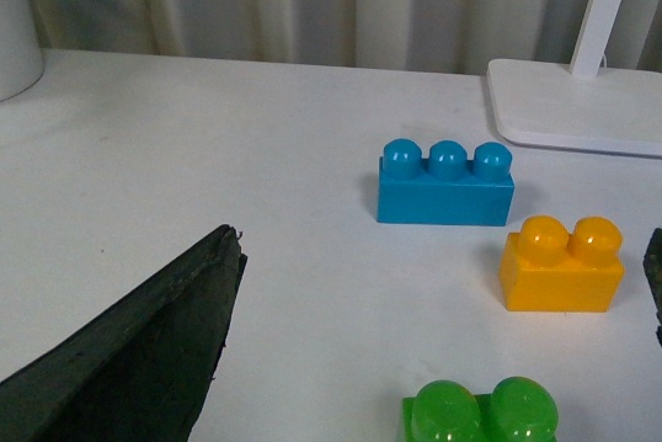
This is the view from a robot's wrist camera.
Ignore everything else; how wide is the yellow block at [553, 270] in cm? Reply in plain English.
About 7 cm, judging by the image.
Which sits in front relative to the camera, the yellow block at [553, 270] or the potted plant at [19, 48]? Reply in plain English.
The yellow block, by the look of it.
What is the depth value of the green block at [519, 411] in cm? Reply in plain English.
19 cm or so.
